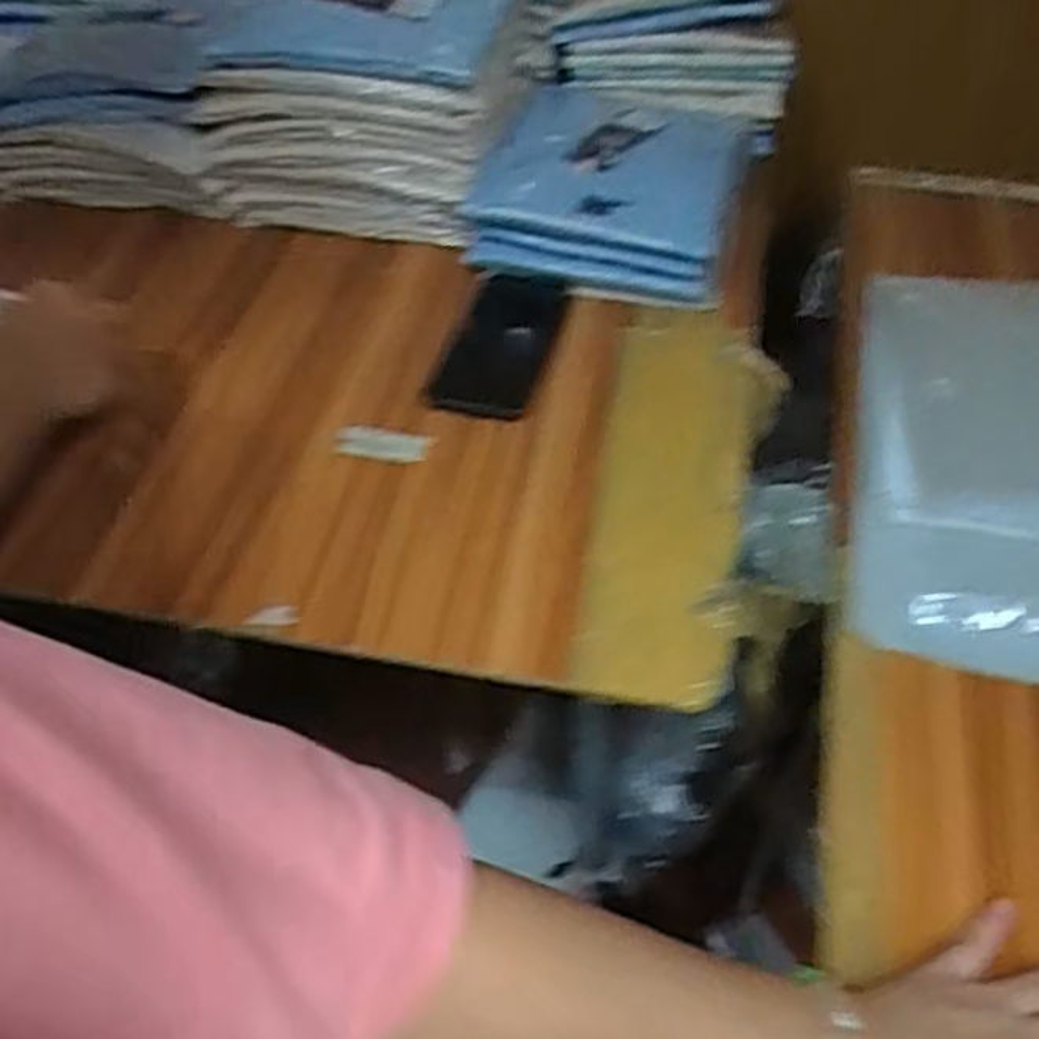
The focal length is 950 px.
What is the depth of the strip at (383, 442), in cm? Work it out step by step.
Endpoints: (335, 436), (428, 452)
Actual size ~ 6.9 cm
Apparent size = sqrt((428 - 335)**2 + (452 - 436)**2) = 94 px
Depth = focal length * actual size / apparent size = 950 * 6.9 / 94 = 69.7 cm
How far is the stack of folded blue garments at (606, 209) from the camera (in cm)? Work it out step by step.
Endpoints: (479, 165), (730, 220)
Actual size ~ 23.4 cm
Apparent size = sqrt((730 - 479)**2 + (220 - 165)**2) = 257 px
Depth = focal length * actual size / apparent size = 950 * 23.4 / 257 = 86.5 cm
